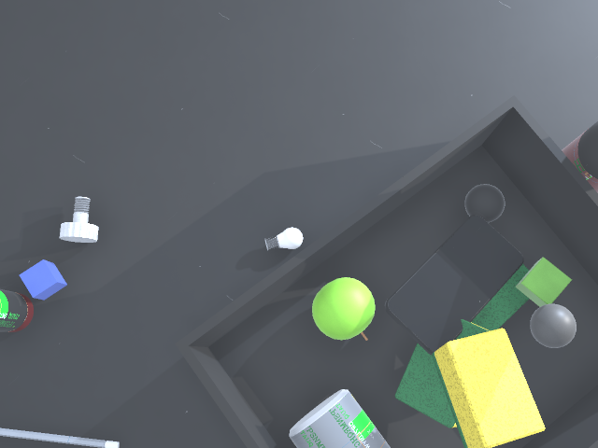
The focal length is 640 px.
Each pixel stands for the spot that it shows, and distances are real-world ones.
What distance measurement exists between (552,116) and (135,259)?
50.7cm

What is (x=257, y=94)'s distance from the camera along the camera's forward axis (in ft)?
2.468

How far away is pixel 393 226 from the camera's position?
0.715m

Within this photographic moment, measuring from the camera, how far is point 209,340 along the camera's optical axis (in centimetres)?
64.6

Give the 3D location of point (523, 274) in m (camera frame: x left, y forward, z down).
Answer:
(-0.240, 0.675, 0.054)

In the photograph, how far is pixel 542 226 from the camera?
713 mm

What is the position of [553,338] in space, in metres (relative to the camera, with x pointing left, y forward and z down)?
(-0.242, 0.600, 0.109)

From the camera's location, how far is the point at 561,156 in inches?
23.92

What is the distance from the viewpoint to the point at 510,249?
669 mm

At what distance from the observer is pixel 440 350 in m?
0.576

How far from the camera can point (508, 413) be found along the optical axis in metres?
0.543

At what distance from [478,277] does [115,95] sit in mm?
459

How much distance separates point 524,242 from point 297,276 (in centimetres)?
26.0

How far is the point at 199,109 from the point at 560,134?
16.57 inches

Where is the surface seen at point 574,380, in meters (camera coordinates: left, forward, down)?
(-0.296, 0.679, 0.168)

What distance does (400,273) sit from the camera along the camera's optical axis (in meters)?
0.705
